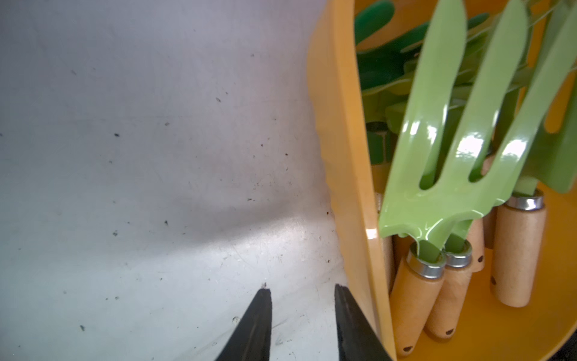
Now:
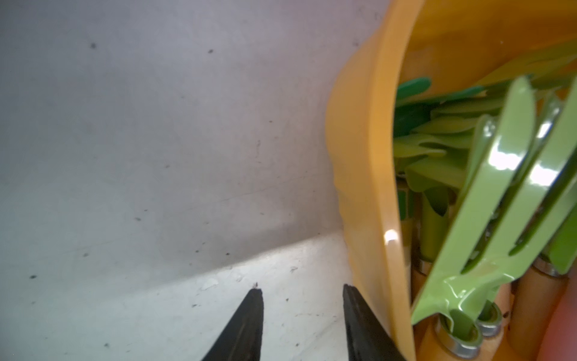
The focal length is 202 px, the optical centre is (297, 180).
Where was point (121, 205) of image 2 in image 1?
[207, 79]
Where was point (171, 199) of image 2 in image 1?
[249, 86]
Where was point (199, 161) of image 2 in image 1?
[280, 54]
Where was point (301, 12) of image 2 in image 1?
out of view
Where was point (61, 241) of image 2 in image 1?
[149, 102]
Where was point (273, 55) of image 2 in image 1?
out of view
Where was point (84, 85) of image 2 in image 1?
out of view
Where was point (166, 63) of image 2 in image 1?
out of view
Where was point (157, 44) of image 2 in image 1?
out of view
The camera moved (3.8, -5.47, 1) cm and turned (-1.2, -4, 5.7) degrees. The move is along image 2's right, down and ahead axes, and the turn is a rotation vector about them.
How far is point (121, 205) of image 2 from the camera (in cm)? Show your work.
In image 1: (207, 79)
Lens distortion: small, but non-square pixels can throw off triangulation
Estimated depth ≈ 9.2 cm
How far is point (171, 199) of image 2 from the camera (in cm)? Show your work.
In image 1: (249, 86)
Lens distortion: small
With the camera's turn undone = (249, 86) rotated by (1.2, 4, -5.7) degrees = (254, 87)
Disparity in y = 87 - 199 = -112 px
Pixels from centre = 87 - 180 = -93 px
Depth = (focal length × move down - pixels from centre × move ahead) / disparity = (202 × (-5.47) - (-93) × 1) / (-112) = (-1104.94 - (-93)) / (-112) = -1011.94 / (-112) = 9.0 cm
